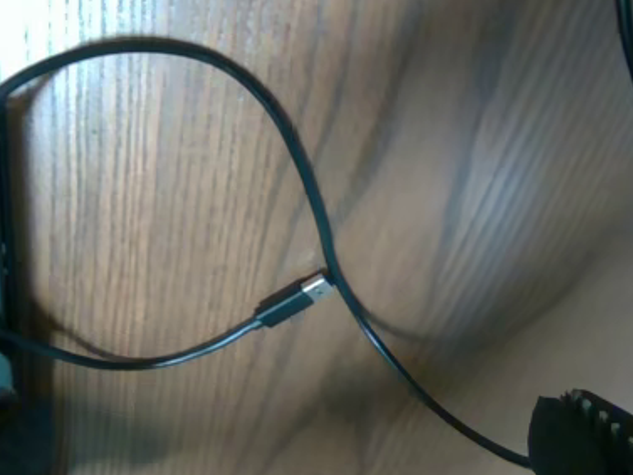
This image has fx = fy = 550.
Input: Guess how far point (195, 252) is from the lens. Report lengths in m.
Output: 0.257
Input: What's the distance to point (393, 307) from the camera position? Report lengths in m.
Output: 0.294
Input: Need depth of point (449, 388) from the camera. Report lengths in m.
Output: 0.333
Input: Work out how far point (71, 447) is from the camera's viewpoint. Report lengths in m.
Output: 0.310
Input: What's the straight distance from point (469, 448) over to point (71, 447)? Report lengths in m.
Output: 0.250
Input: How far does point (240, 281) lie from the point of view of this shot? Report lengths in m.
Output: 0.269
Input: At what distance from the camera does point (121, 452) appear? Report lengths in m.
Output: 0.318
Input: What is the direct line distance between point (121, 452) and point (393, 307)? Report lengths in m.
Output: 0.181
